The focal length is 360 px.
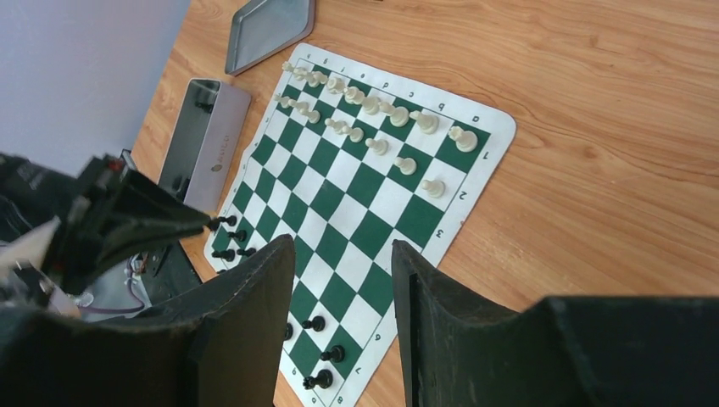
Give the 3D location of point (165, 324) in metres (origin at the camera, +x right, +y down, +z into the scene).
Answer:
(-0.032, 0.021, 0.061)

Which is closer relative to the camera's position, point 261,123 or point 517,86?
point 517,86

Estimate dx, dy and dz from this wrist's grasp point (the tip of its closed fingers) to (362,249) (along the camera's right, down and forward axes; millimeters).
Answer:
(12, 29, 207)

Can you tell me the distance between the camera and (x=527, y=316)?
3.7cm

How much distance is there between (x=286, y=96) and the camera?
48.6 cm

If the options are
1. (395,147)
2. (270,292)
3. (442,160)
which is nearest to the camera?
(270,292)

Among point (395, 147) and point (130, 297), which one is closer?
point (395, 147)

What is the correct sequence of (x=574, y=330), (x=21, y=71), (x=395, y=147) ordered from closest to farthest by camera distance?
1. (x=574, y=330)
2. (x=395, y=147)
3. (x=21, y=71)

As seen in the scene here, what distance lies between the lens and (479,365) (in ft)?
0.165

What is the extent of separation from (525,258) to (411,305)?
20.6cm

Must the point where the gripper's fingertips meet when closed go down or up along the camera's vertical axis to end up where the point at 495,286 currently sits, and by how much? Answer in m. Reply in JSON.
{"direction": "down", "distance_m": 0.046}

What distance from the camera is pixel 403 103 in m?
0.358

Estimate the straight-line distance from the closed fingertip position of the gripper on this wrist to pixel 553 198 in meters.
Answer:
0.184

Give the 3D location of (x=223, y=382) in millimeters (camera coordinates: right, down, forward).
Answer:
(-26, 36, 71)

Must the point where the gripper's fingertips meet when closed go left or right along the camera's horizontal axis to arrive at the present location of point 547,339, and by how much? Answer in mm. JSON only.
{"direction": "right", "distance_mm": 24}

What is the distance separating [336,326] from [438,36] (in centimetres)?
30.0

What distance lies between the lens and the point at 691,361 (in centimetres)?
3.0

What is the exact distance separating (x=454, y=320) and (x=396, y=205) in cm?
28.2

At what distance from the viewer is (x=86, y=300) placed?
818 millimetres

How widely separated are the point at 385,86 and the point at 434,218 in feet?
0.500

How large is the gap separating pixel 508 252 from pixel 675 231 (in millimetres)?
97

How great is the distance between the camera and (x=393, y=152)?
0.355 metres

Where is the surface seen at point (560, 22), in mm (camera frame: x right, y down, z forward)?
(157, -138, 278)

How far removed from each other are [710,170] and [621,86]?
0.074 metres

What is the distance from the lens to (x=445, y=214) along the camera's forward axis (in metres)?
0.308

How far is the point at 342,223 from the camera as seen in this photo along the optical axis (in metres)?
0.380

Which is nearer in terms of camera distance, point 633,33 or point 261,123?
point 633,33
